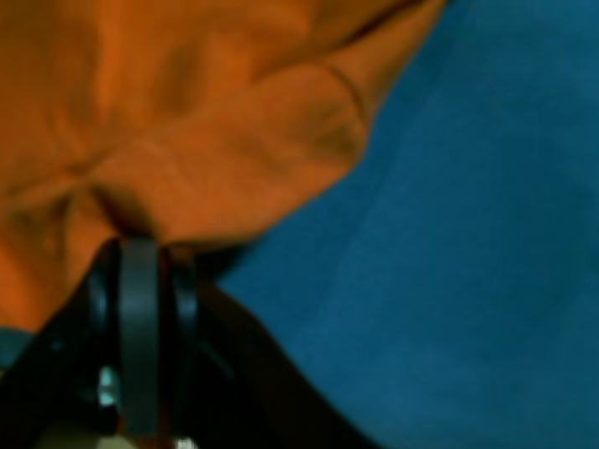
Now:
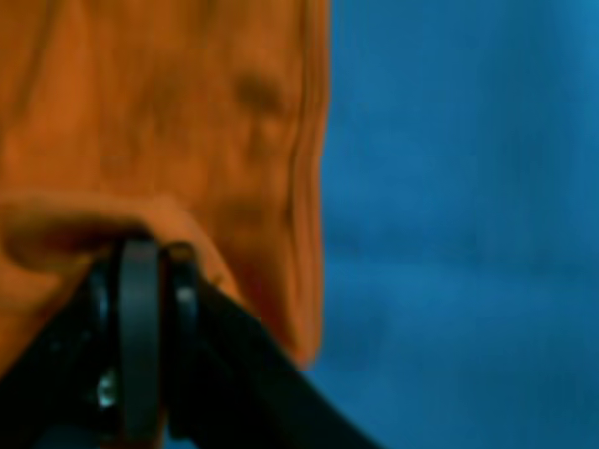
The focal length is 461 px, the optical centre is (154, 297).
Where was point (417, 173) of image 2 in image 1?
out of view
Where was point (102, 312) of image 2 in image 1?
on the gripper
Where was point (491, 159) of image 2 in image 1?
out of view
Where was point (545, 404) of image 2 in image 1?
out of view
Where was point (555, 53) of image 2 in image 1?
out of view
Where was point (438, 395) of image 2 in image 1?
out of view
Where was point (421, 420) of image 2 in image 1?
out of view
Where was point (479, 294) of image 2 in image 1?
out of view
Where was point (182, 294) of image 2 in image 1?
on the gripper
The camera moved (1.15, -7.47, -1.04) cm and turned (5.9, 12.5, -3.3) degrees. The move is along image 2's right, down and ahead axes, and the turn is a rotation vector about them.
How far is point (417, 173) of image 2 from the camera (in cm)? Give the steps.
Same point in image 1: out of view, so can't triangulate
Estimated depth ≈ 16.8 cm
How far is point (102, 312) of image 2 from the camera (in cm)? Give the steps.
Same point in image 1: it moves with the camera, so can't triangulate
Estimated depth ≈ 9.3 cm
